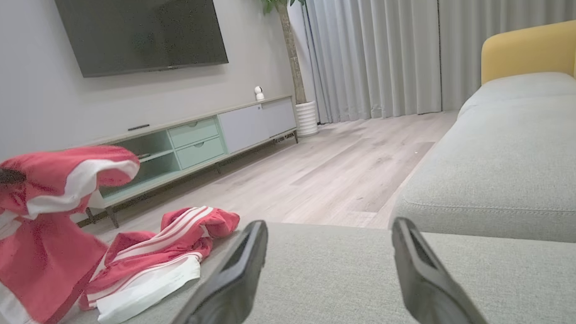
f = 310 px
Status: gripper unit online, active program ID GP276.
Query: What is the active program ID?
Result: GP276
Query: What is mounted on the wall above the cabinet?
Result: A TV
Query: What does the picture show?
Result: A living room seen from a grey sofa, with red and white clothing, a gripper's two fingers, a long cabinet, a TV, a potted plant and grey curtains.
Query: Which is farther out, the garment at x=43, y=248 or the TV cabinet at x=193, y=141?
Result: TV cabinet
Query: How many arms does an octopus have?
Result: An octopus has eight arms.
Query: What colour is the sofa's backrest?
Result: The sofa's backrest is yellow.
